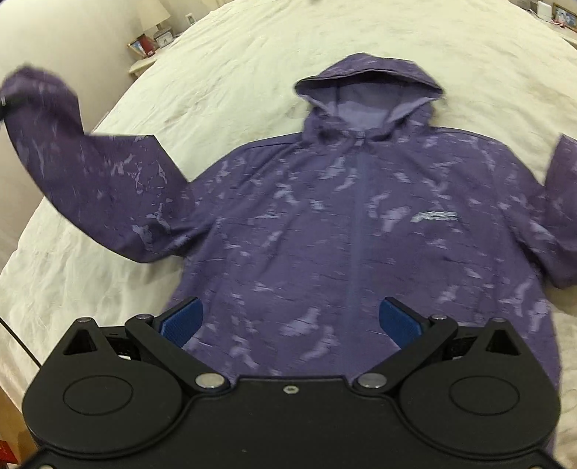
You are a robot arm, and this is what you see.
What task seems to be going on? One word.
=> Folding
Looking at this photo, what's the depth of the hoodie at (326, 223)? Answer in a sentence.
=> The estimated depth of the hoodie at (326, 223) from the camera is 282 millimeters.
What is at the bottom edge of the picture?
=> A black robot gripper.
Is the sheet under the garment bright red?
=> No, it's cream-colored.
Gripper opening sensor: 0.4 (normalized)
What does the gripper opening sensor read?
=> The gripper opening sensor reads 0.4 (normalized).
